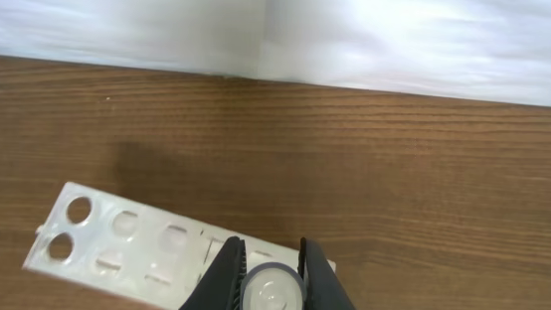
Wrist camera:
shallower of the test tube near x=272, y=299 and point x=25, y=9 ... the test tube near x=272, y=299
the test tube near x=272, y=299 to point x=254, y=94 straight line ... 279 millimeters
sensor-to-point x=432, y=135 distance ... 340 millimeters
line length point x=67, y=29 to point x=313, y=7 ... 215 millimeters
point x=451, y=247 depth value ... 304 millimeters
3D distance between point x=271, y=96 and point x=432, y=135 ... 173 millimeters
